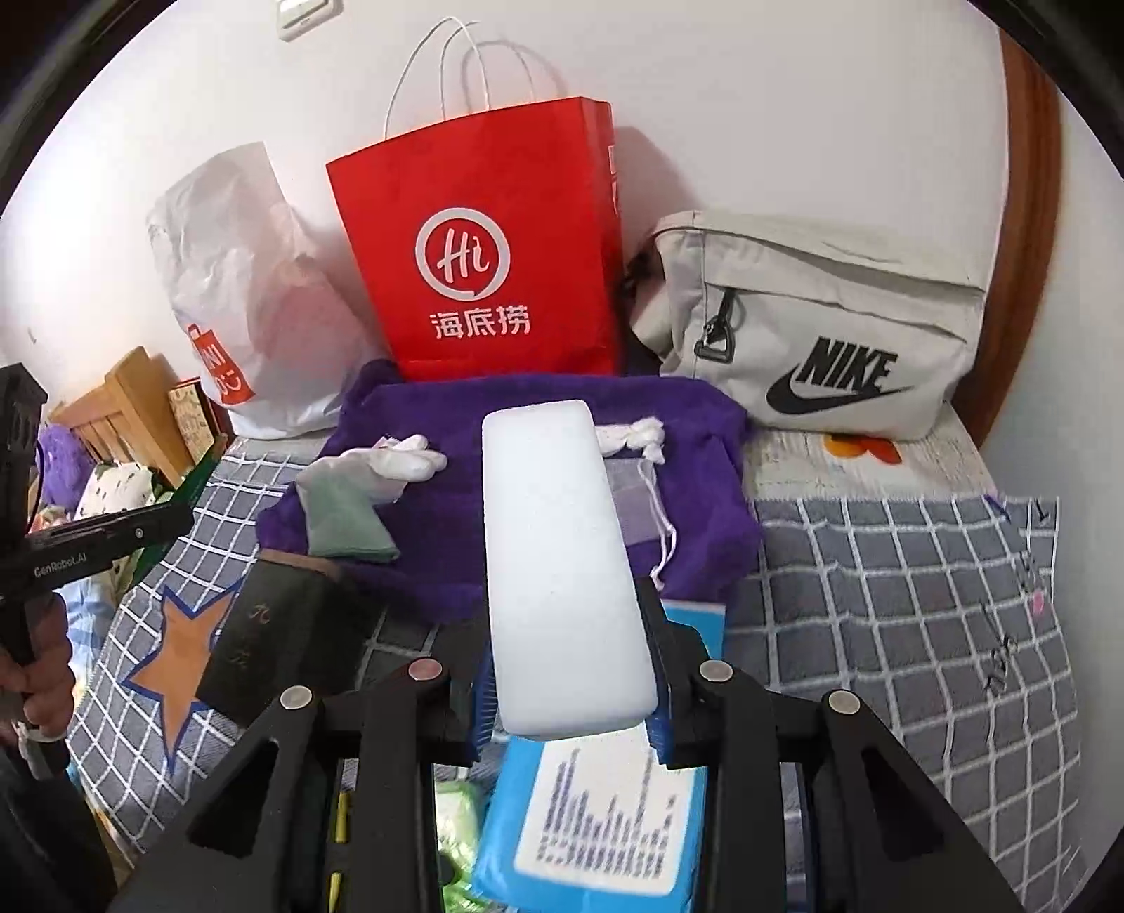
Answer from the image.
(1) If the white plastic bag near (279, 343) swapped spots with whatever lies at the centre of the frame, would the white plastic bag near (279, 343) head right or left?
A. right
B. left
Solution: A
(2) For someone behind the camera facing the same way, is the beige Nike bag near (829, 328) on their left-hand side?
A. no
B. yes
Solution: A
